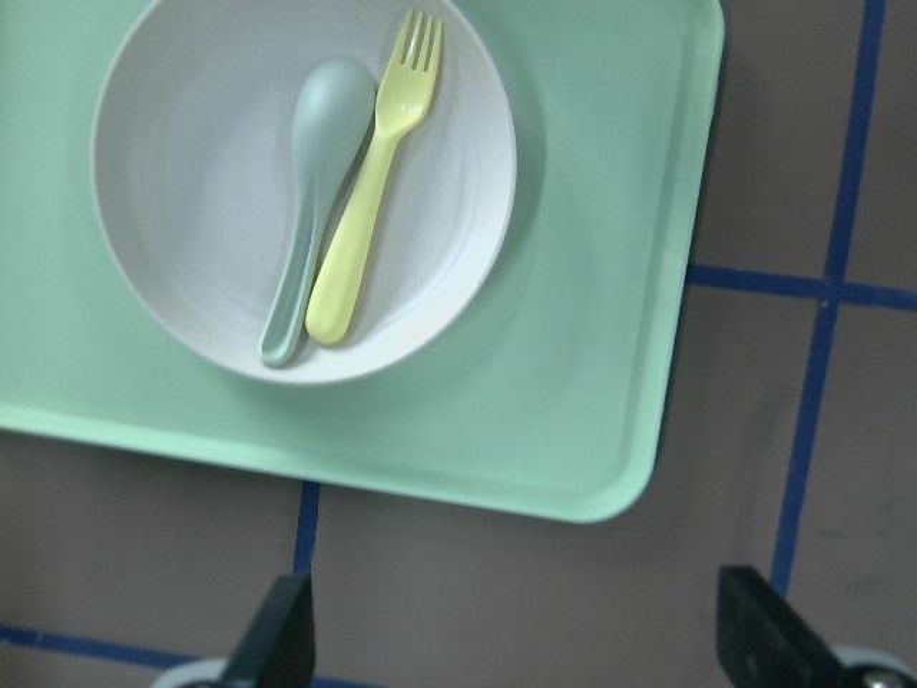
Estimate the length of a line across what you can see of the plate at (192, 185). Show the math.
Real size ≈ 19.4 cm
Edges: (95, 192), (513, 192)
Size in the image = 513 − 95 = 418 px
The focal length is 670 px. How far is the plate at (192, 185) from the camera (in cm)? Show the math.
Depth = focal length × real size ÷ size in the image = 670 × 19.4 ÷ 418 = 31.1 cm
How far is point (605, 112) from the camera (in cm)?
32.0
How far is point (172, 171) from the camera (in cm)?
32.6
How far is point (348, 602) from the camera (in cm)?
34.8
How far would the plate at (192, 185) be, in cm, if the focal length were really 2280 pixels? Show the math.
Depth = focal length × real size ÷ size in the image = 2280 × 19.4 ÷ 418 = 105.8 cm
